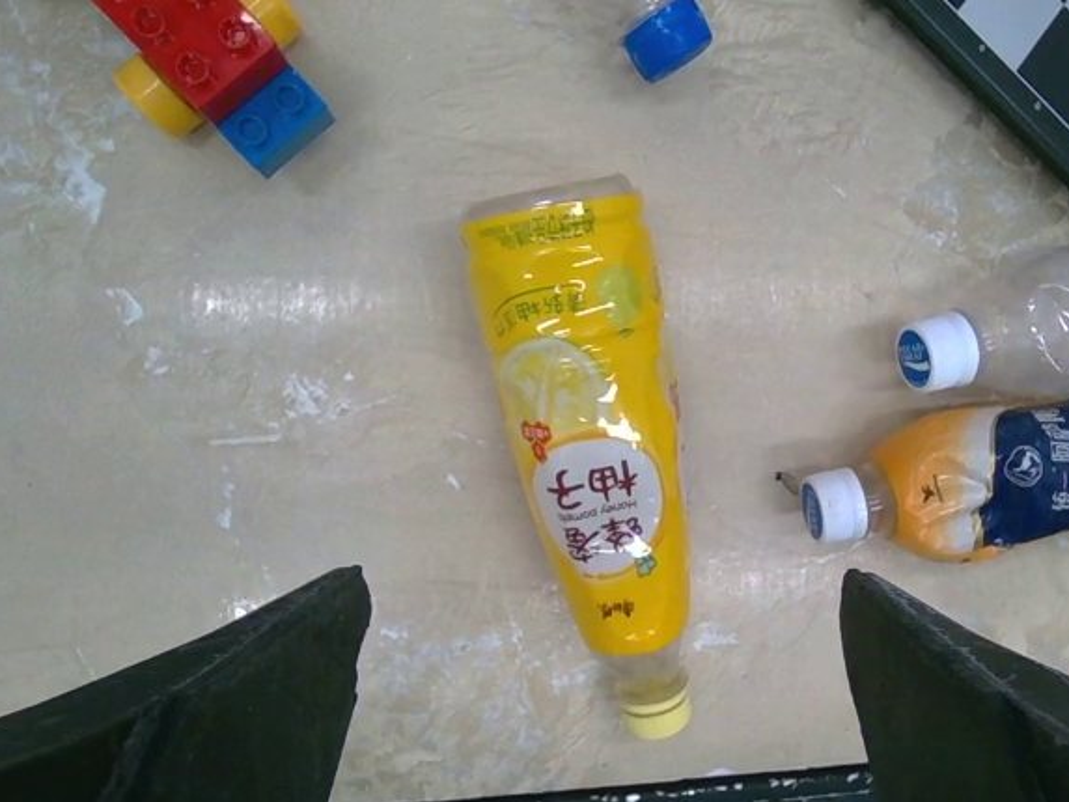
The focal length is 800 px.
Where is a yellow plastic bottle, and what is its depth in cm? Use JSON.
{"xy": [566, 284], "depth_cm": 26.4}
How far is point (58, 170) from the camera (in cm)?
28.7
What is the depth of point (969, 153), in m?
0.358
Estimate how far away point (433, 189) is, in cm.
31.5
